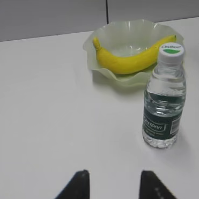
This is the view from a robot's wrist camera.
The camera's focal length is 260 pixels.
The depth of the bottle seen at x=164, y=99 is 35.7 centimeters.
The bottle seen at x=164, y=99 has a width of 5.7 centimeters.
